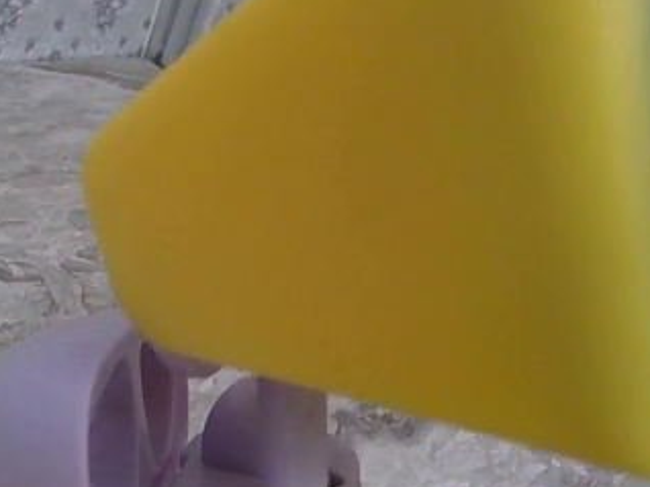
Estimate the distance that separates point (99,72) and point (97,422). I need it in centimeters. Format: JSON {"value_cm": 64.6}
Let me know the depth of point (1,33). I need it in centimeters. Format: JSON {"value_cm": 62.8}
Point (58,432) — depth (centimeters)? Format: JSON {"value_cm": 5.9}
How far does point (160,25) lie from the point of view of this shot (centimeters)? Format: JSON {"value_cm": 78.6}
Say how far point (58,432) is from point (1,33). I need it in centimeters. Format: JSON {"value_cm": 64.4}
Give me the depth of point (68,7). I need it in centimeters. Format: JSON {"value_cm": 67.6}
